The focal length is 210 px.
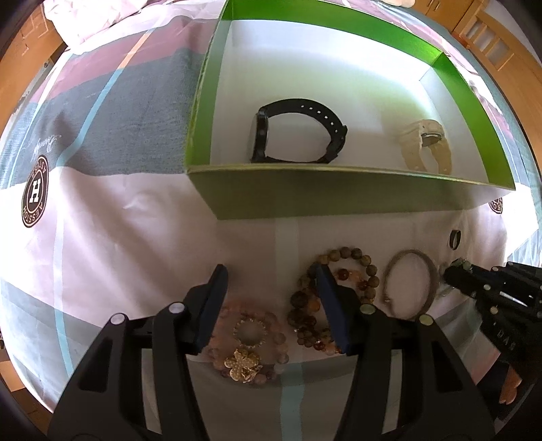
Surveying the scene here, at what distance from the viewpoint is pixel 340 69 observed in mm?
184

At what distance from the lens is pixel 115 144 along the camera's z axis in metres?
0.14

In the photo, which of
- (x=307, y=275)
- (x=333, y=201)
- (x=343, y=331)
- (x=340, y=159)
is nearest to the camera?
(x=343, y=331)

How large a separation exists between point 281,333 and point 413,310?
110mm

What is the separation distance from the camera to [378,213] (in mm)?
144

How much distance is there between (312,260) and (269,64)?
191 millimetres

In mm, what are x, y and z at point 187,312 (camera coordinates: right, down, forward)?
(-34, 39, 73)

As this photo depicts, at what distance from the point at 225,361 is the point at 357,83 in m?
0.28

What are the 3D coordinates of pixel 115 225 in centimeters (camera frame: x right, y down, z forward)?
(-11.4, 0.7, 12.1)

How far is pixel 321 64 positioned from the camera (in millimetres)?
182

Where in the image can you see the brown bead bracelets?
[315,305]

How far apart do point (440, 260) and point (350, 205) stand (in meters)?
0.12

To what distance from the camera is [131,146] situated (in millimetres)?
139

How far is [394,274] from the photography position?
134mm

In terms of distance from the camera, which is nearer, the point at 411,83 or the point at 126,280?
the point at 126,280

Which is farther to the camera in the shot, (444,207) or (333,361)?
(444,207)

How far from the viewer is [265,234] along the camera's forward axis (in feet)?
0.44

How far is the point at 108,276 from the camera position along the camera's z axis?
11.2 cm
